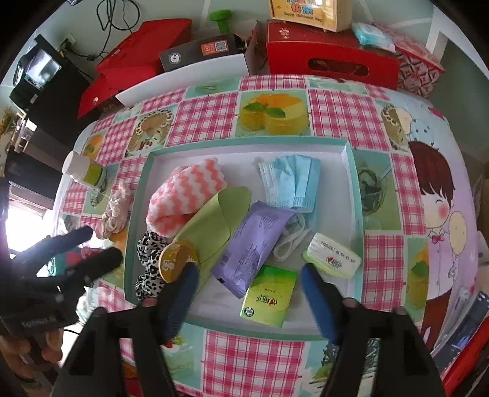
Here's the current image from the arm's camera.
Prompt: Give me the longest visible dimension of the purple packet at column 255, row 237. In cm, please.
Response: 9.8 cm

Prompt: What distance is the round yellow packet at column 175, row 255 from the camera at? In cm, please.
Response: 19.3 cm

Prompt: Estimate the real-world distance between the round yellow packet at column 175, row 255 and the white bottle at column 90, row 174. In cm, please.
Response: 29.0 cm

